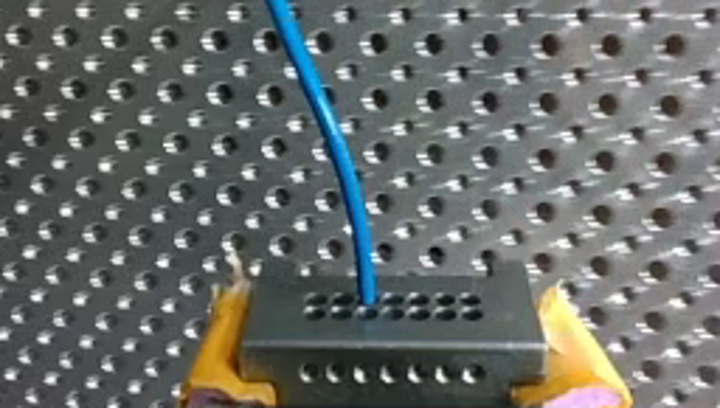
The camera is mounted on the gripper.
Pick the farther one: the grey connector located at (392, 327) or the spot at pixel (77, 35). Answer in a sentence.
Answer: I think the spot at pixel (77, 35).
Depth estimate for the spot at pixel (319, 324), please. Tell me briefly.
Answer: Close to 124 millimetres.
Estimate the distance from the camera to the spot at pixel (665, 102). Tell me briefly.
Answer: Around 285 millimetres.
